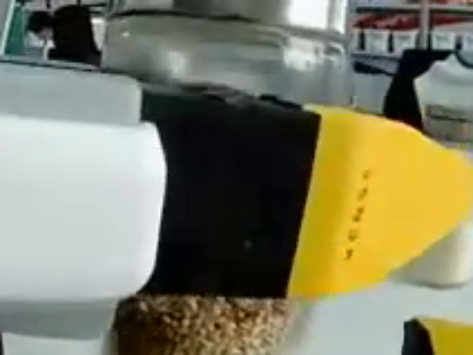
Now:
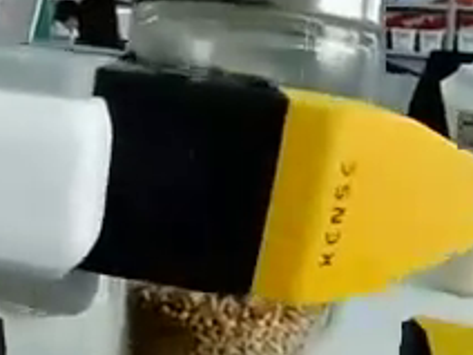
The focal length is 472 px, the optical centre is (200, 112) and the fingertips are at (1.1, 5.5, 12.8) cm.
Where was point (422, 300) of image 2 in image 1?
[401, 294]
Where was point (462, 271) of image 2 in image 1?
[439, 263]
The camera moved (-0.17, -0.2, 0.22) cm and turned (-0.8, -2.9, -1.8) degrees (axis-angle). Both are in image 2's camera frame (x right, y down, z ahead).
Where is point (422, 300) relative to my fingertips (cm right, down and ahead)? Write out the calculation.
Match in image 1: (401, 294)
Lens distortion: too large to triangulate
Depth ≈ 26.5 cm
Right of the camera ≈ 14.4 cm
Down from the camera ≈ 12.2 cm
Offset = (right, down, depth) - fingertips = (14.4, 12.2, 26.5) - (1.1, 5.5, 12.8) = (13.3, 6.7, 13.7) cm
Between the fingers? no
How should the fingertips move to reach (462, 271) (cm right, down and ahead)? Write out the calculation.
Match in image 1: (439, 263)
Lens distortion: too large to triangulate
Depth ≈ 26.5 cm
Right of the camera ≈ 17.4 cm
Down from the camera ≈ 10.5 cm
Offset = (right, down, depth) - fingertips = (17.4, 10.5, 26.5) - (1.1, 5.5, 12.8) = (16.3, 5.0, 13.7) cm
Between the fingers? no
